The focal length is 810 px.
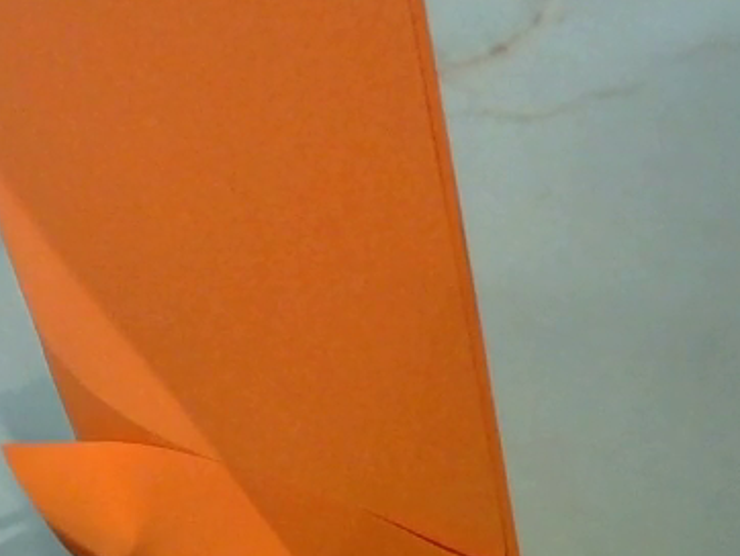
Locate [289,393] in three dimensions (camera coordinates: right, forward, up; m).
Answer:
(-0.009, 0.088, -0.013)

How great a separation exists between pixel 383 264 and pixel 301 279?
1.2 cm

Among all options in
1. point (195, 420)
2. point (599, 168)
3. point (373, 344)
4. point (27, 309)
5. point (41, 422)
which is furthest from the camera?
point (41, 422)

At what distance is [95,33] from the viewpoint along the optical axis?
0.094m

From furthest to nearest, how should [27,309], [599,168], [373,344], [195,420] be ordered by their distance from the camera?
1. [27,309]
2. [195,420]
3. [373,344]
4. [599,168]

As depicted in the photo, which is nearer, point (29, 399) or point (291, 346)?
point (291, 346)

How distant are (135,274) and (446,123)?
0.059 metres

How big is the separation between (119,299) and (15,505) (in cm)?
13.7

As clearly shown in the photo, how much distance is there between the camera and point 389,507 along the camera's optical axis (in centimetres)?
8.1

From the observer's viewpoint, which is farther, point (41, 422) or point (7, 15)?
point (41, 422)

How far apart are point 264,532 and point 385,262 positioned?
0.049 meters

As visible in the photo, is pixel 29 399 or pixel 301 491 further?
pixel 29 399

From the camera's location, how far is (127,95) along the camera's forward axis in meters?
0.093

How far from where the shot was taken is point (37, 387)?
0.524 ft

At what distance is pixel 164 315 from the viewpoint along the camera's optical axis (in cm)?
10.4

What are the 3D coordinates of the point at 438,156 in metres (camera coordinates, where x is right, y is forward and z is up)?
(0.005, 0.063, 0.009)

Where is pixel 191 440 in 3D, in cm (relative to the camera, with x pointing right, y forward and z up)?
(-2.5, 11.0, -2.3)

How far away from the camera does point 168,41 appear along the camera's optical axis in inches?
3.31

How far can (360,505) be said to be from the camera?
0.085 meters

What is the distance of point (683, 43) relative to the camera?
0.047m

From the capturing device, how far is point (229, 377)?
0.097m
